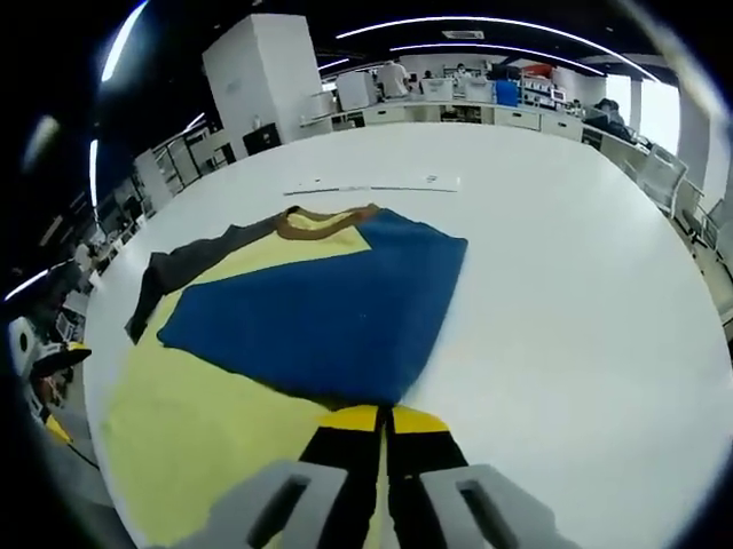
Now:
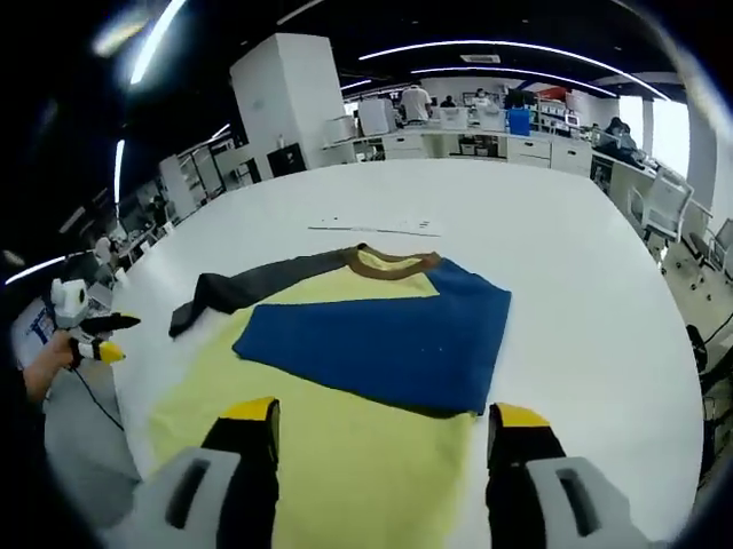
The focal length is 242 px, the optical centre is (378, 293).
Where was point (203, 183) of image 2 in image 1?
[179, 175]
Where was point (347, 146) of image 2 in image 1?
[325, 122]
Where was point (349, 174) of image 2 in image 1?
[326, 143]
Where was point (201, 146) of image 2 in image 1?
[176, 138]
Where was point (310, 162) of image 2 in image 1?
[287, 140]
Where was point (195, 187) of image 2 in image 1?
[171, 179]
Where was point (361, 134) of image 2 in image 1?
[340, 110]
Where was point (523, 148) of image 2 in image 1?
[511, 118]
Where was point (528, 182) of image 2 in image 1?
[532, 143]
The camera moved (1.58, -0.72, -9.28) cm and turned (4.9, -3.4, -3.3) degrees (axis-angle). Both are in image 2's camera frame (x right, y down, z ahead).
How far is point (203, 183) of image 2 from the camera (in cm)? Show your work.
Match in image 1: (179, 175)
Lens distortion: too large to triangulate
Depth by eye ≈ 442.7 cm
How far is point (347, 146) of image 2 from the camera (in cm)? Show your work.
Match in image 1: (325, 122)
Lens distortion: too large to triangulate
Depth by eye ≈ 275.6 cm
